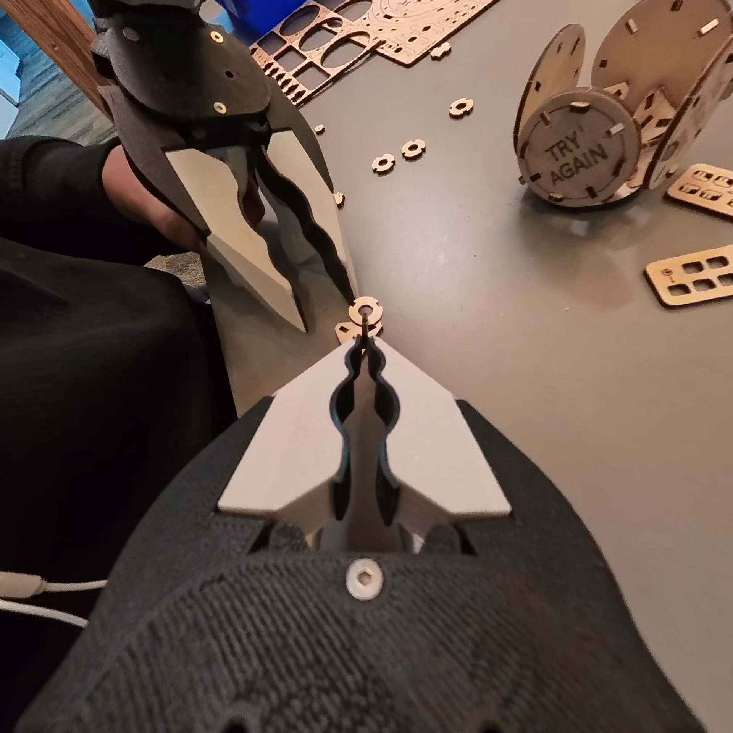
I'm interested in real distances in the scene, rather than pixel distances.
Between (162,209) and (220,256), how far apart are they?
0.083m

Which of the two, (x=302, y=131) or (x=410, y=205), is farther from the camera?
(x=410, y=205)

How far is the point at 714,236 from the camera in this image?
0.147 meters

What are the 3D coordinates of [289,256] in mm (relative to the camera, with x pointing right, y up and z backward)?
(-56, 80, -224)

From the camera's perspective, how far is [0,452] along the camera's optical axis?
0.104 metres

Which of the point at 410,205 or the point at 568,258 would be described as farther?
the point at 410,205

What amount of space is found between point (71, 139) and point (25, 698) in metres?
3.986

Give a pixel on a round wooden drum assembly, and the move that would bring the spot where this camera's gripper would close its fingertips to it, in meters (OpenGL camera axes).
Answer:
(575,159), offset (0.097, 0.082, 0.010)

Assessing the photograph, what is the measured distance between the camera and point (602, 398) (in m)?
0.135

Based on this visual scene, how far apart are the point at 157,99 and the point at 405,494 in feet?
0.641

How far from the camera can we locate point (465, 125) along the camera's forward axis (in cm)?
22.5

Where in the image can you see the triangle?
[341,331]

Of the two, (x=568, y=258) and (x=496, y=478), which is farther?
(x=568, y=258)

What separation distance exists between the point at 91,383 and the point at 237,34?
0.537 meters

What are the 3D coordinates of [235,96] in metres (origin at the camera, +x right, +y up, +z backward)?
(-0.067, 0.139, -0.158)

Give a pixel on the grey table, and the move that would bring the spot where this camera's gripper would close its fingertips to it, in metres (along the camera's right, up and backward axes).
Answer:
(476,356), offset (0.057, -0.009, -0.007)

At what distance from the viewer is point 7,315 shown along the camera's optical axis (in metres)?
0.149

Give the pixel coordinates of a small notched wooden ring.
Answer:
(365,311)

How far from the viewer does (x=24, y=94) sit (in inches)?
142.83

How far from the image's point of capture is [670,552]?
4.37 inches

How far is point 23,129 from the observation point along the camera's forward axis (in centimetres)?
312.1
